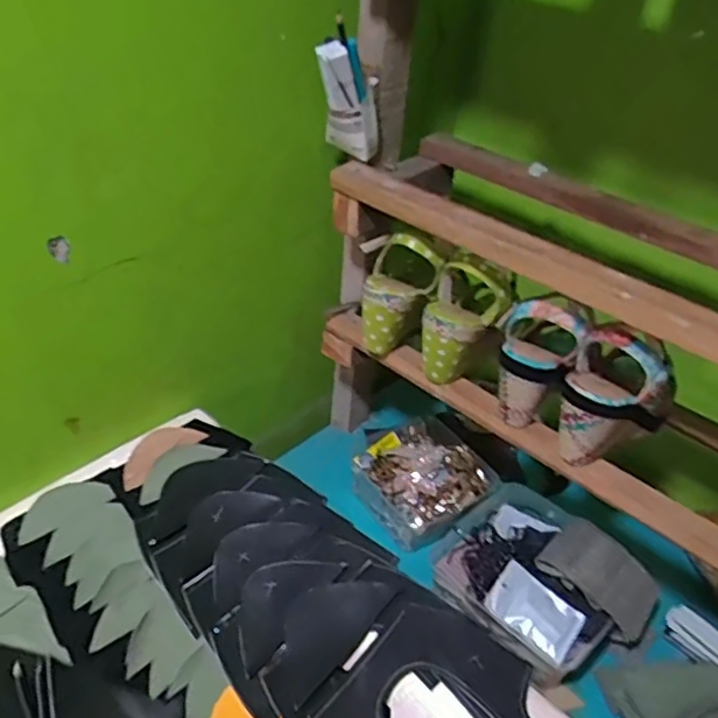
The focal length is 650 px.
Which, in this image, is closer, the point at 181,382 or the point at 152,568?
the point at 152,568

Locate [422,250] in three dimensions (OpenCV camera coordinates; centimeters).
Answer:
(6.9, -11.9, 71.5)

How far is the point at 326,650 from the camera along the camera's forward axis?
23.35 inches

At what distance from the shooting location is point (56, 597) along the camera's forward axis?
60.9 cm

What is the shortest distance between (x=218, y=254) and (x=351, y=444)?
375 mm

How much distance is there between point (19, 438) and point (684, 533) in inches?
25.62

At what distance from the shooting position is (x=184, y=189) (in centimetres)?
69.3

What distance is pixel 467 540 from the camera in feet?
2.686

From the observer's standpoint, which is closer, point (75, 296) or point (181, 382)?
point (75, 296)

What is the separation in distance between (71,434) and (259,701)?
34.2 cm

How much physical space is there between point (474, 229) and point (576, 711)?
527 millimetres

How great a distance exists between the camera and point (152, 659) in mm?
574

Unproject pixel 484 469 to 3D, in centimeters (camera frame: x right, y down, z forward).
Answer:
(17.2, 15.2, 90.1)

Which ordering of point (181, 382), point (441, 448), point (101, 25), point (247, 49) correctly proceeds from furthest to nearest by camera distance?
point (441, 448)
point (181, 382)
point (247, 49)
point (101, 25)

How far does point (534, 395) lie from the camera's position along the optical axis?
65.6 centimetres

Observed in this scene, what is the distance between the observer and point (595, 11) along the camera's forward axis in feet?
2.678

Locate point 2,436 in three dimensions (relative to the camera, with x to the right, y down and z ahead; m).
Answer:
(-0.347, 0.075, 0.637)

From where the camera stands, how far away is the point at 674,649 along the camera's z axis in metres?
0.766

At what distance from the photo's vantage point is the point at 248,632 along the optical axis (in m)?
0.597

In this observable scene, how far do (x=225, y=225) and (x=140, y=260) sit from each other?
0.417 ft

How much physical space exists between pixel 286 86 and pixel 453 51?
0.985 ft

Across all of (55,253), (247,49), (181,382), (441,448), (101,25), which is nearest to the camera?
(101,25)

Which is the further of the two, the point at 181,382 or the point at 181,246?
the point at 181,382
